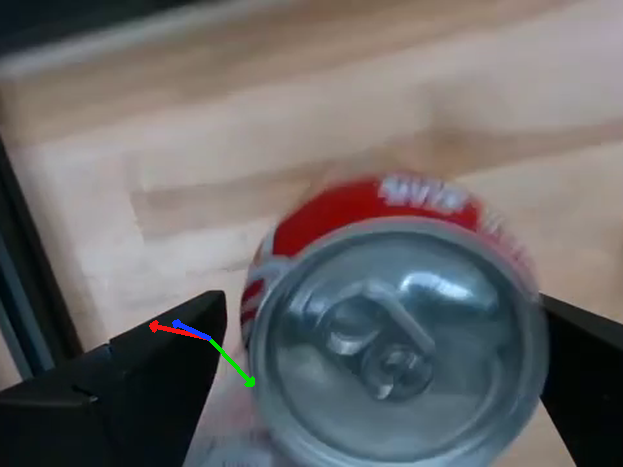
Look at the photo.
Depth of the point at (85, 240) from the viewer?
Roughly 7.7 inches.
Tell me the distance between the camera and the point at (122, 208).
Roughly 7.5 inches.
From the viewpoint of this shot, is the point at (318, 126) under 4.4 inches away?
No.
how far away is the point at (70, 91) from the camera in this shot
Roughly 7.1 inches.
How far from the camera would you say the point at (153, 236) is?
Roughly 7.6 inches.
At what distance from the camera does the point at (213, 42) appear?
Roughly 6.7 inches.
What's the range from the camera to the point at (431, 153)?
Roughly 6.8 inches.
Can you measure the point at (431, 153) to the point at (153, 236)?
Roughly 5.0 inches.
